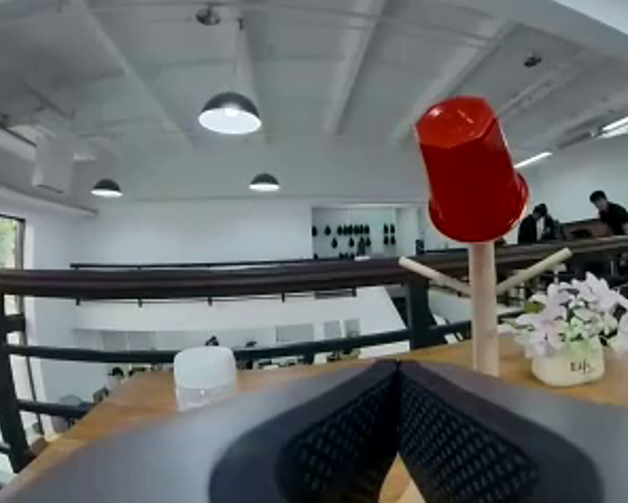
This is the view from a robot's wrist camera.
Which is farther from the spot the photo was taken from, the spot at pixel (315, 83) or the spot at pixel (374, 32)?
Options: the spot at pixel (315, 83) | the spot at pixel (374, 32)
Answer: the spot at pixel (315, 83)
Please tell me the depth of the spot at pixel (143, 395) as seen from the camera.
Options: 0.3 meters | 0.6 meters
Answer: 0.6 meters
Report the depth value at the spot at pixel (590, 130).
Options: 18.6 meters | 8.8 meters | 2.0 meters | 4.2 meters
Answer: 4.2 meters
